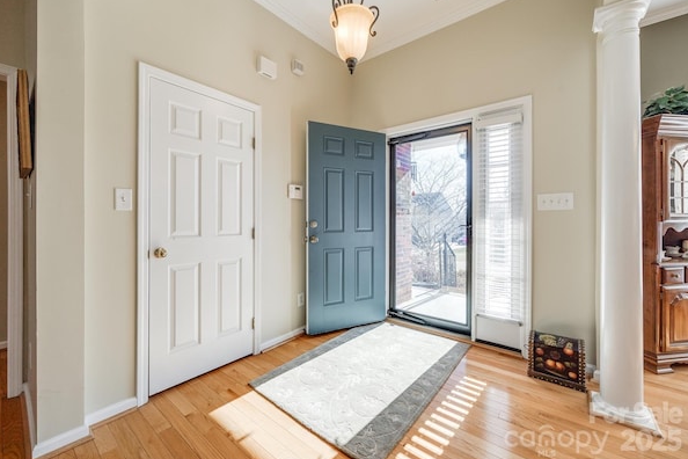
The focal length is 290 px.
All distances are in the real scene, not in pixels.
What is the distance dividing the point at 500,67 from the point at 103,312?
3.45 meters

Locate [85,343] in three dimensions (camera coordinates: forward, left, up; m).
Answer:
(1.58, 1.43, -0.63)

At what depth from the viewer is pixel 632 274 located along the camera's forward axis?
5.50 ft

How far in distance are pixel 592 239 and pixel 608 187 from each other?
0.62 m

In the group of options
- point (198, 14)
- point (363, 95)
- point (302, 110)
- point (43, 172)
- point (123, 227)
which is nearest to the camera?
point (43, 172)

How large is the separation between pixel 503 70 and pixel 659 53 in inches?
54.4

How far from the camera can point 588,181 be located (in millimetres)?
2173

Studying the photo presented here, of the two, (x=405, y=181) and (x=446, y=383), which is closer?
(x=446, y=383)

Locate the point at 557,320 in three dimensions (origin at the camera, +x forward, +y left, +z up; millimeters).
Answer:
(2314, -1660, -705)

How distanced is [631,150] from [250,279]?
2682 millimetres

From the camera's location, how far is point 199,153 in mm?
2055

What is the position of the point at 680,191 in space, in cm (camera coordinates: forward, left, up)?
(229, -259, 29)

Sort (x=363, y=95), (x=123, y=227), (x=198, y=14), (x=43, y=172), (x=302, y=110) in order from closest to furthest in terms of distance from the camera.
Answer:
(x=43, y=172) → (x=123, y=227) → (x=198, y=14) → (x=302, y=110) → (x=363, y=95)

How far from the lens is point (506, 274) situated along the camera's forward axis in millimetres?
2553

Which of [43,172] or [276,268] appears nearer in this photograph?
[43,172]

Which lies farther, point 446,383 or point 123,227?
point 446,383

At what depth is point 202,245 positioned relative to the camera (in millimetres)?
2094

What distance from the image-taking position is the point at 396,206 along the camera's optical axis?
134 inches

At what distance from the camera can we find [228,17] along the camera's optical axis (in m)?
2.25

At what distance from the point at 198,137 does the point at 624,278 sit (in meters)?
2.83

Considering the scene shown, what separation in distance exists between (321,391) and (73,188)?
186 centimetres

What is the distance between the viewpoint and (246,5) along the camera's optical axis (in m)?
2.36

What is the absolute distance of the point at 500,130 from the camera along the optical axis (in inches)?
99.9
